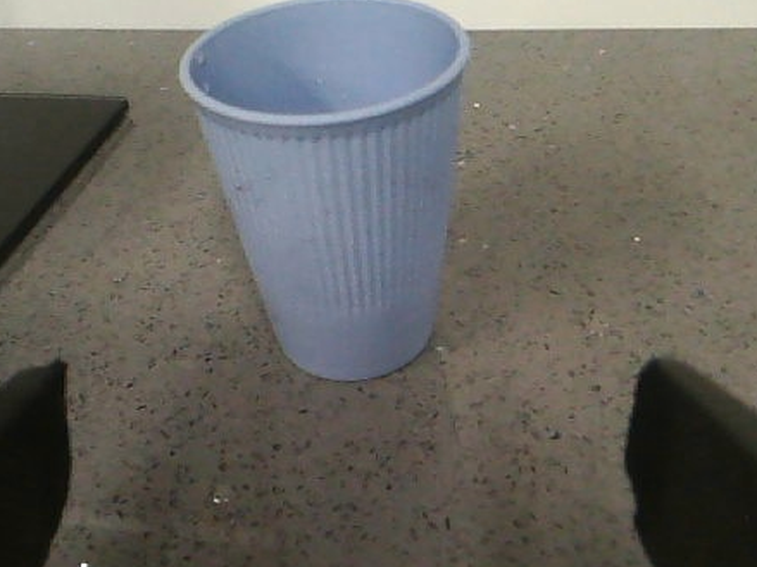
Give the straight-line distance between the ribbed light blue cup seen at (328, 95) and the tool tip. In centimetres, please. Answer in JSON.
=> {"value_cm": 16.9}
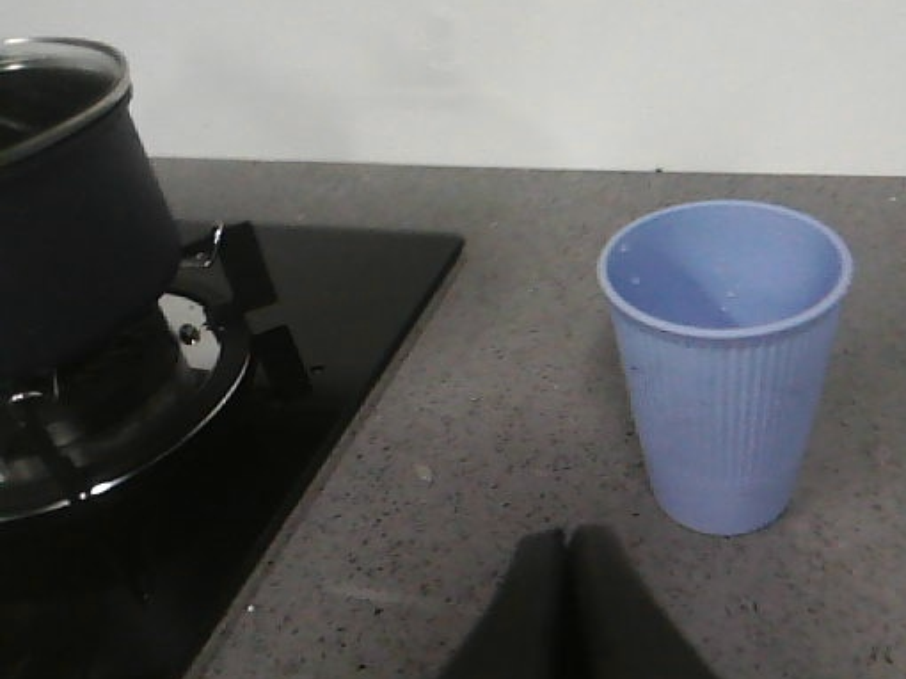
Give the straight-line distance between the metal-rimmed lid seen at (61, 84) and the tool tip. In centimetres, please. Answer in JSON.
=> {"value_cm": 38.7}
